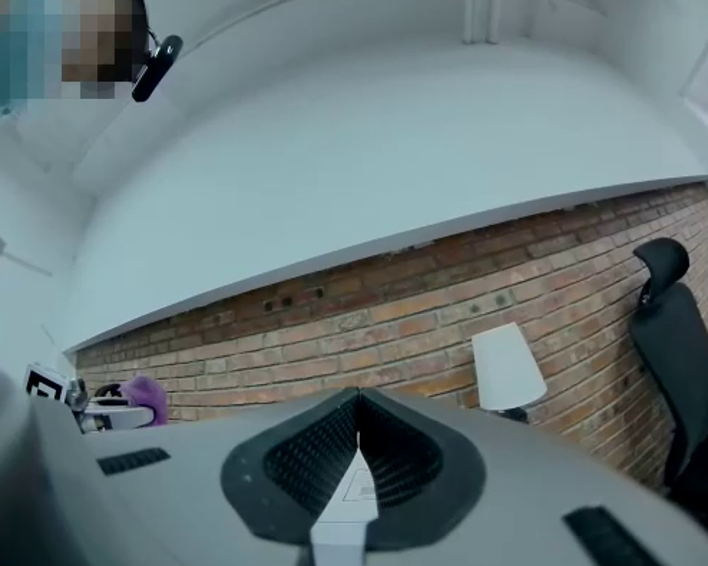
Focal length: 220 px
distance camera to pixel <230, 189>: 78 cm
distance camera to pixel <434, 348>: 57 cm
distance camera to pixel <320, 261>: 61 cm
